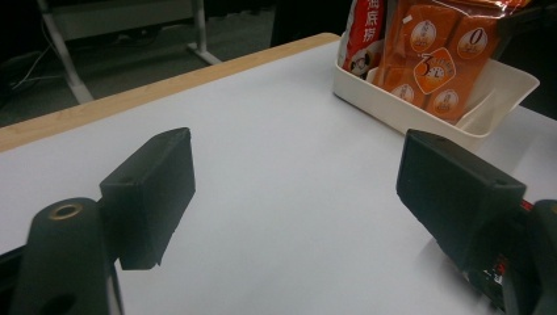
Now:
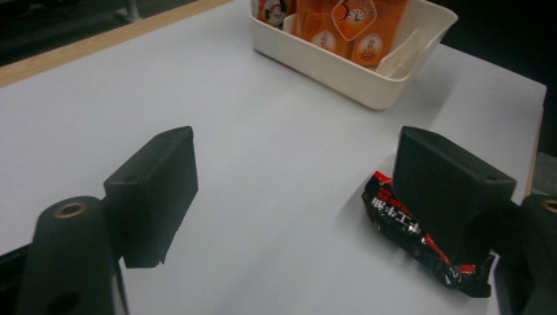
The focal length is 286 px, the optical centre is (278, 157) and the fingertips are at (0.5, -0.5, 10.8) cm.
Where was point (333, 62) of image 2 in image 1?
[408, 111]
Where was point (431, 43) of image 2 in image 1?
[515, 106]
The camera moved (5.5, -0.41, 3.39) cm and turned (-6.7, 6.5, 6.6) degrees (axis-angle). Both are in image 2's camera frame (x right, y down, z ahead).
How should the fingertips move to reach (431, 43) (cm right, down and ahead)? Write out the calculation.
In image 1: (515, 106)
Lens distortion: small
Corrected for the turn = (515, 106) rotated by (6.7, -6.5, -6.6) degrees = (463, 52)
Shift in x = 463 - 431 = 32 px
Pixels from centre = 463 - 278 = 185 px
Depth = (focal length * move right - pixels from centre * move ahead) / shift = (286 * 5.5 - 185 * 3.39) / 32 = (1573 - 627.15) / 32 = 945.85 / 32 = 29.6 cm
Right of the camera: about 16.1 cm
Down from the camera: about -11.9 cm
From the fingertips = (right, down, depth) - fingertips = (16.1, -11.9, 29.6) - (0.5, -0.5, 10.8) = (15.6, -11.4, 18.8) cm
If I closed now, would that point be between the fingertips? no
